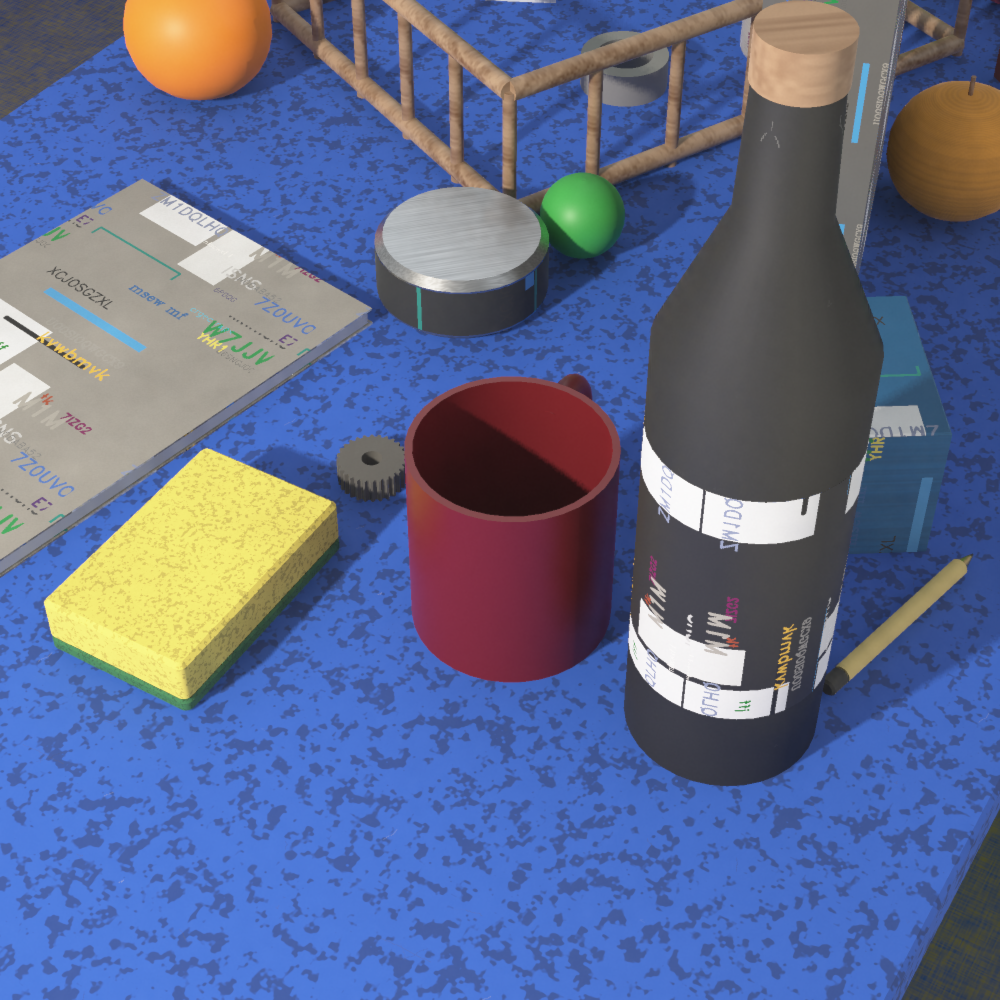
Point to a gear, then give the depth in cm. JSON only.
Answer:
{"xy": [371, 468], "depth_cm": 82.6}

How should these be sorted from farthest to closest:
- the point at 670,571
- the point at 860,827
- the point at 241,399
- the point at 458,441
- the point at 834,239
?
the point at 241,399 → the point at 458,441 → the point at 860,827 → the point at 670,571 → the point at 834,239

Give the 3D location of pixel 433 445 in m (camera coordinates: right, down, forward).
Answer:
(-0.026, -0.022, 0.751)

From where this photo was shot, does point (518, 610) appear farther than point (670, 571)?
Yes

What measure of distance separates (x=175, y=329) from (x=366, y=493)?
145 millimetres

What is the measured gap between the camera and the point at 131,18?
1023 mm

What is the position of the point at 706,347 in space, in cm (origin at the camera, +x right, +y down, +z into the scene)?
(6.4, -4.8, 58.8)

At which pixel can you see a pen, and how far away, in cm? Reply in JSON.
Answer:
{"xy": [895, 625], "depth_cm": 76.6}

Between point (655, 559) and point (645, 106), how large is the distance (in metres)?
0.47

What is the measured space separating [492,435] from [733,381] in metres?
0.20

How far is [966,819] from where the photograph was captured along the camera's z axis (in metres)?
0.70

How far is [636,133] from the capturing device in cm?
103.9

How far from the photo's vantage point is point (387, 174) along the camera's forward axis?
1.01 m

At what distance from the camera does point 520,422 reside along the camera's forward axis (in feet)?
2.50

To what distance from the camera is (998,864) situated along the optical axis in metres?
1.67

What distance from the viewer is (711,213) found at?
0.98 m

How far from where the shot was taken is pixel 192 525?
779mm

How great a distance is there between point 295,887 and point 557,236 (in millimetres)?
384
